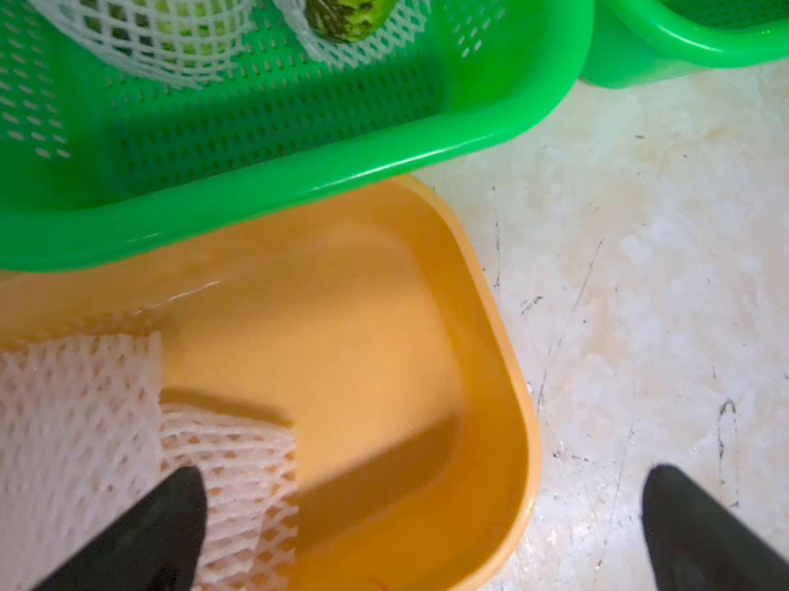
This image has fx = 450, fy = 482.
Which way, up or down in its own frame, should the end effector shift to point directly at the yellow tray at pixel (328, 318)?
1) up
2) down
2
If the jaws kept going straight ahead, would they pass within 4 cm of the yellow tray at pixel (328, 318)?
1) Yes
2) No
2
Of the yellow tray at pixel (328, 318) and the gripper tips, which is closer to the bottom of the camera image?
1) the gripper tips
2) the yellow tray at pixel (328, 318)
1
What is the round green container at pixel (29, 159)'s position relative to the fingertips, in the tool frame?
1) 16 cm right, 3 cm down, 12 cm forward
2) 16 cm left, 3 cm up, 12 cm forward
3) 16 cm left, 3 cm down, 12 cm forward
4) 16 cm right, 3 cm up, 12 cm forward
2
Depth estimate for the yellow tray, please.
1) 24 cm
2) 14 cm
1
